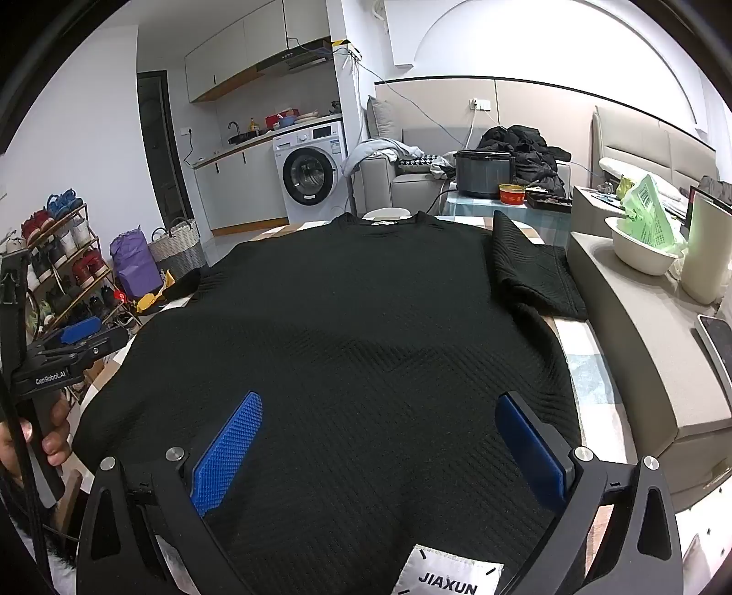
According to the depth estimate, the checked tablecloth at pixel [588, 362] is 9 inches from the camera.
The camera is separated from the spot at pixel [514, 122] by 74 inches.
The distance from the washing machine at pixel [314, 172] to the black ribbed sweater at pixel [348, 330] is 87 inches.
